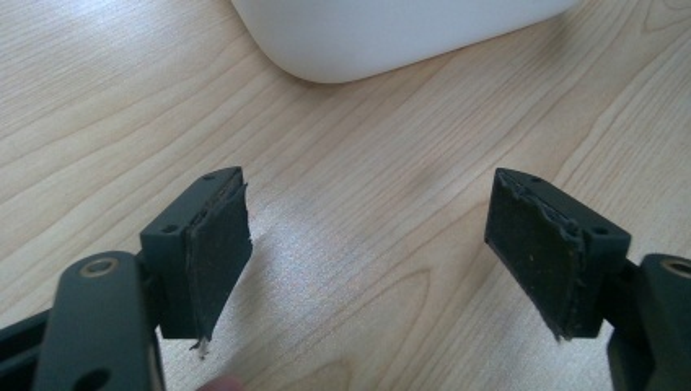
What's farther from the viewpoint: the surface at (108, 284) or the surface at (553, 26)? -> the surface at (553, 26)
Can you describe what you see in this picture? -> My two dark gripper fingers are held open over a light wood-grain surface, with part of a smooth white object with a rounded corner at the top.
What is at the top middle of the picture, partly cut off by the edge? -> A smooth white object with a rounded corner
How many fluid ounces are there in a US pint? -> There are 16 US fluid ounces in a US pint.
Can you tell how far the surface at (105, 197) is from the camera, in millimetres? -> about 123 mm
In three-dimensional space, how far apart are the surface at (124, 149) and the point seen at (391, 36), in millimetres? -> about 108 mm
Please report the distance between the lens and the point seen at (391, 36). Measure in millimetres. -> about 130 mm
